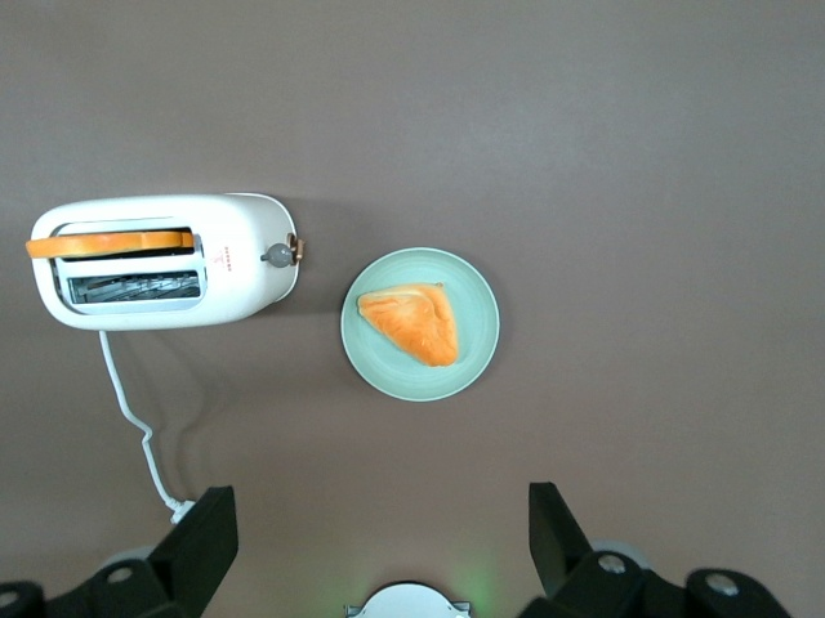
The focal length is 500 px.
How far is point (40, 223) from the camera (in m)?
0.444
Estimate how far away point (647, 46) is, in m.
0.584
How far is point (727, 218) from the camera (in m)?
0.622
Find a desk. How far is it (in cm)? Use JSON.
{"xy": [620, 130], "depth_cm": 60.2}
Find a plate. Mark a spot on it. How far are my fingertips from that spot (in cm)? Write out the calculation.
Where the fingertips would meet: at (386, 480), depth ~ 15.5 cm
Plate: at (467, 354), depth ~ 64.9 cm
Forward = object depth - fingertip depth = 64.9 - 15.5 = 49.4 cm
Right of the fingertips ~ 7.4 cm
Down from the fingertips ~ 0.5 cm
Distance = sqrt(forward**2 + right**2 + down**2) = sqrt(49.4**2 + 7.4**2 + 0.5**2) = 50.0 cm
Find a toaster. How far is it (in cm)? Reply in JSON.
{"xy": [160, 262], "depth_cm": 47.7}
